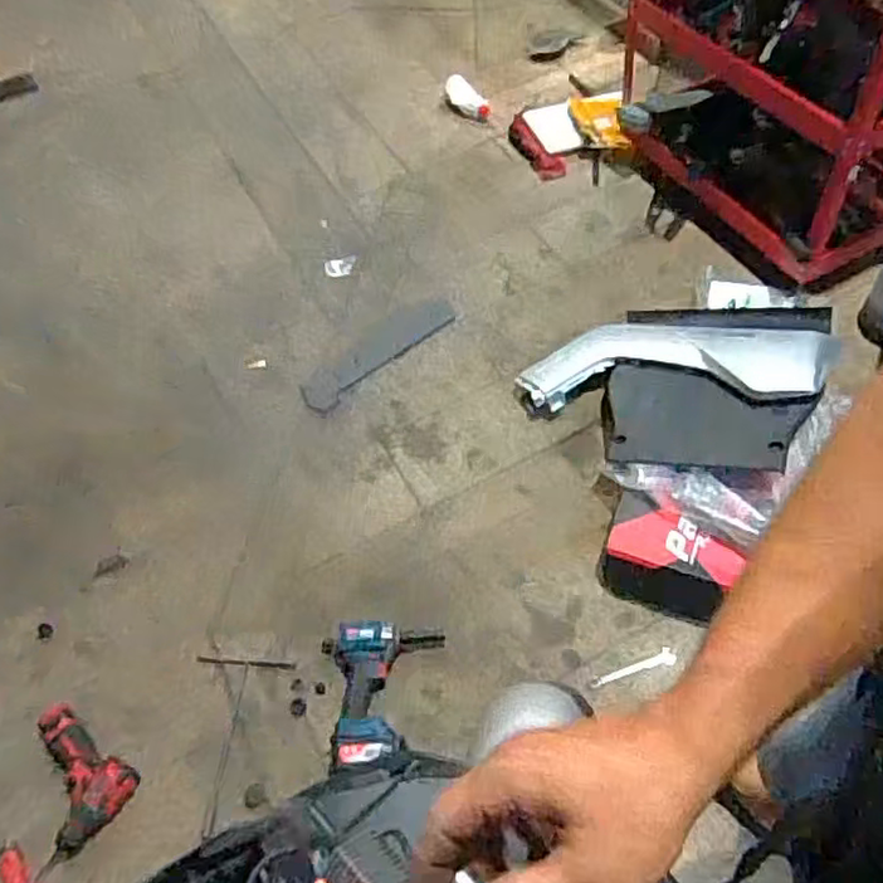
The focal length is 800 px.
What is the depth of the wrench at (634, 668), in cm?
136.7
